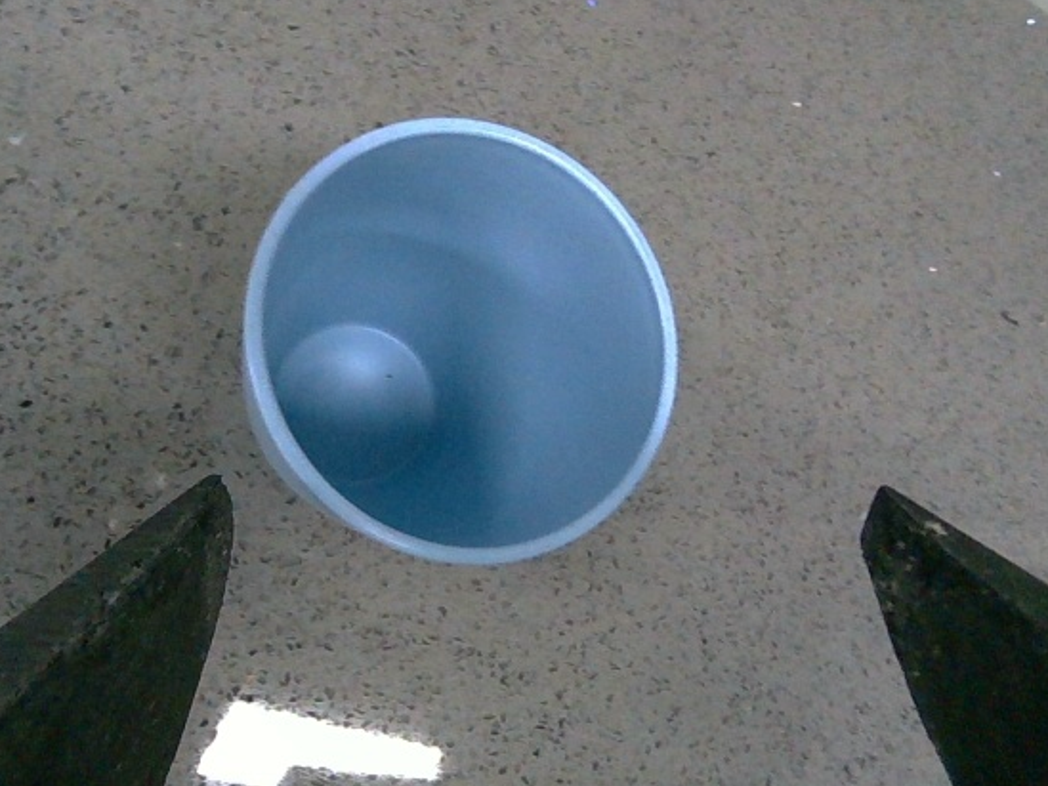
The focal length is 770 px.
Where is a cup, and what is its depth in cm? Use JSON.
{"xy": [466, 342], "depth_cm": 20.7}
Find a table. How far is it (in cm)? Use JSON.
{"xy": [317, 744], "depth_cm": 20.1}
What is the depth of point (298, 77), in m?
0.238
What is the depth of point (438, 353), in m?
0.222
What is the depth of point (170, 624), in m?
0.084
